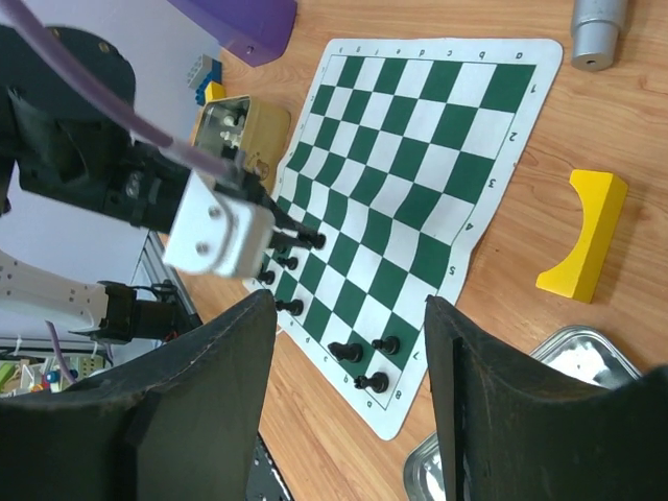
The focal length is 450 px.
1. Pick the farther one: the spot at pixel (520, 190) or the spot at pixel (180, 320).
The spot at pixel (180, 320), by depth.
2. Pick the farther one: the spot at pixel (351, 424) or the spot at pixel (3, 326).
The spot at pixel (3, 326), by depth.
3. Pick the farther one: the spot at pixel (418, 60) or the spot at pixel (655, 443).
The spot at pixel (418, 60), by depth.
4. What is the distance between the camera and the spot at pixel (90, 187) in cm?
I'd estimate 28.6cm.
5. What's the spatial distance between the spot at pixel (418, 60) and the spot at pixel (520, 190) in cm?
Around 18.6cm.
